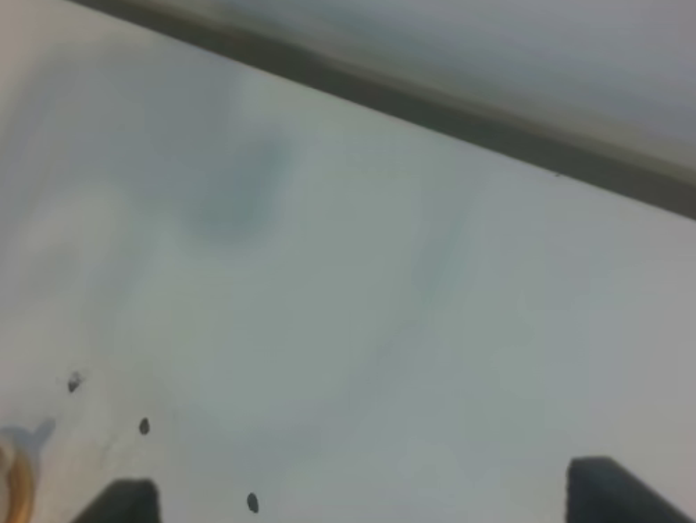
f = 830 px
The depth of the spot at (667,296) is 352 mm.
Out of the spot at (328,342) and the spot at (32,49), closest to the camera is the spot at (328,342).
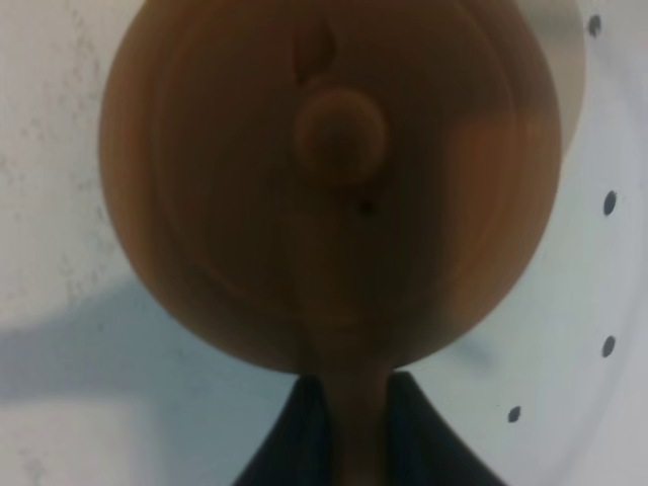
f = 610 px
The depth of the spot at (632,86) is 273 mm.
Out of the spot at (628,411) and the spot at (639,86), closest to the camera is the spot at (639,86).
